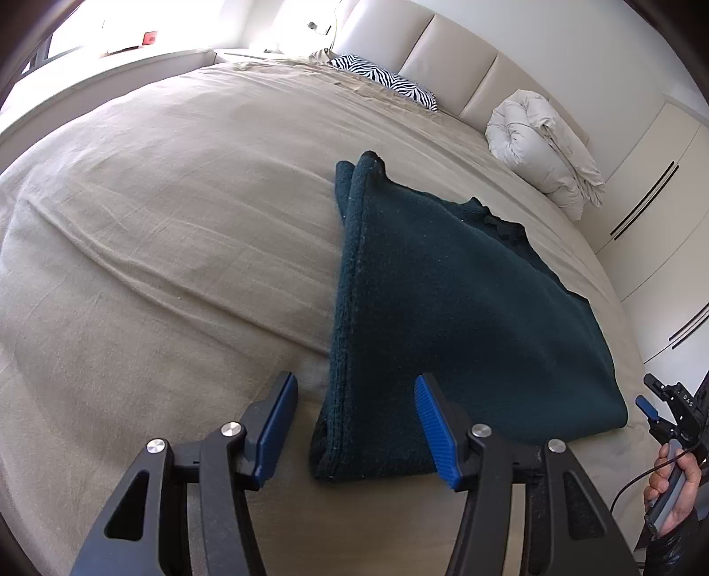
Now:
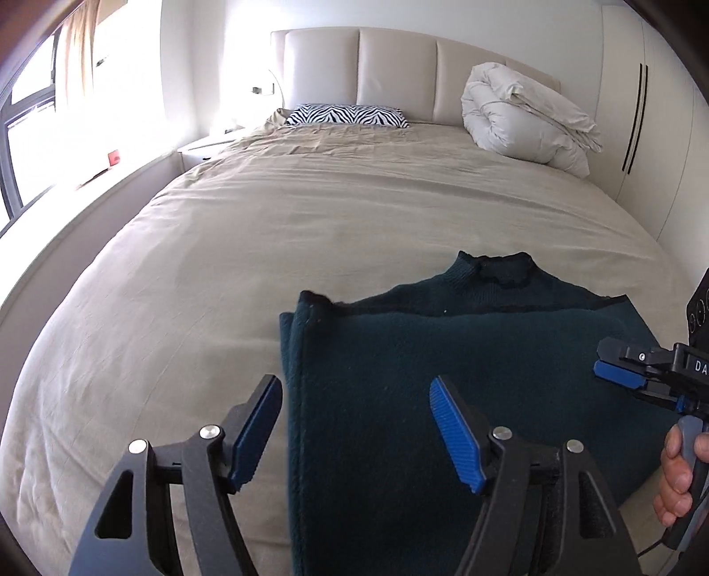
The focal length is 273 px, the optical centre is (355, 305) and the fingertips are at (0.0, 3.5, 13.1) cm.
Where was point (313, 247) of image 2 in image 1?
[357, 144]
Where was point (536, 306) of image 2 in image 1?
[522, 260]
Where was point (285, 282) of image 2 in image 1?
[333, 152]
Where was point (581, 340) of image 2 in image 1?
[556, 303]
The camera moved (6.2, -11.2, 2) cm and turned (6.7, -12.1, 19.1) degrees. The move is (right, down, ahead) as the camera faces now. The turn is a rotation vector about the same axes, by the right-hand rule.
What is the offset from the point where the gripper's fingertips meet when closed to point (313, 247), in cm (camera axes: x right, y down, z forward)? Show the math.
Same point in image 1: (357, 144)
Lens distortion: too large to triangulate
Depth by eye ≈ 33.9 cm
Right of the camera ≈ -5.3 cm
Down from the camera ≈ -7.4 cm
Offset = (right, down, depth) - fingertips = (-5.3, -7.4, 33.9) - (0.0, 3.5, 13.1) = (-5.3, -10.9, 20.8) cm
Would closing now pinch that exact spot? no
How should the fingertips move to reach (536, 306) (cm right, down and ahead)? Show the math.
Same point in image 1: (522, 260)
Lens distortion: too large to triangulate
Depth by eye ≈ 25.4 cm
Right of the camera ≈ 20.1 cm
Down from the camera ≈ 0.1 cm
Offset = (right, down, depth) - fingertips = (20.1, 0.1, 25.4) - (0.0, 3.5, 13.1) = (20.1, -3.4, 12.3) cm
Would closing now pinch that exact spot? no
